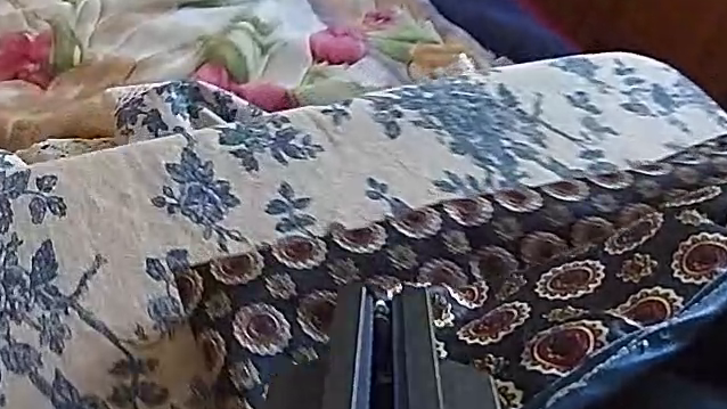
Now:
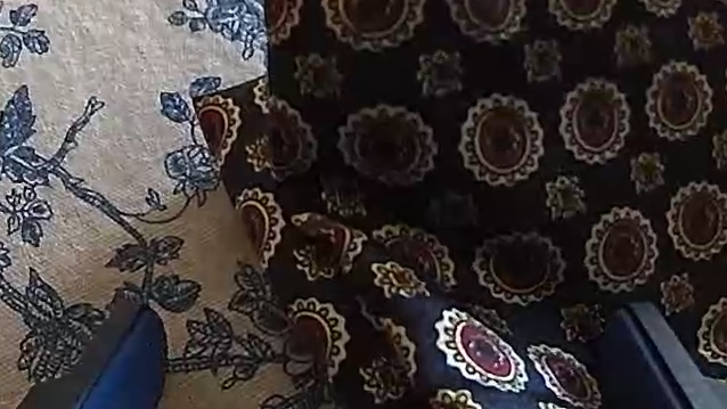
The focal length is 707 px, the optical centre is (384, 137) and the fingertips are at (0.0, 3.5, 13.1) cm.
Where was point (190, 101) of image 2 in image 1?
[168, 268]
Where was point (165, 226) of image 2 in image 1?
[147, 350]
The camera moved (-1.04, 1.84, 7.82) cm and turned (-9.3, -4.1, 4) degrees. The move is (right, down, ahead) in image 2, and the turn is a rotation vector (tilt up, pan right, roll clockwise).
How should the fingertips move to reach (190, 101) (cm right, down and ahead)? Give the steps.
In image 1: (168, 268)
Lens distortion: too large to triangulate
Depth by eye ≈ 16.3 cm
Right of the camera = (x - centre x) · depth / focal length = (190 - 384) · 16.3 / 707 = -4.5 cm
Down from the camera = (y - centre y) · depth / focal length = (101 - 137) · 16.3 / 707 = -0.8 cm
From the fingertips = (right, down, depth) - fingertips = (-4.5, -0.8, 16.3) - (0.0, 3.5, 13.1) = (-4.5, -4.3, 3.2) cm
Between the fingers? no
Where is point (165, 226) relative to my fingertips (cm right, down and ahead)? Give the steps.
In image 1: (147, 350)
Lens distortion: too large to triangulate
Depth by eye ≈ 14.1 cm
Right of the camera = (x - centre x) · depth / focal length = (165 - 384) · 14.1 / 707 = -4.4 cm
Down from the camera = (y - centre y) · depth / focal length = (226 - 137) · 14.1 / 707 = 1.8 cm
From the fingertips = (right, down, depth) - fingertips = (-4.4, 1.8, 14.1) - (0.0, 3.5, 13.1) = (-4.4, -1.7, 1.0) cm
Between the fingers? maybe
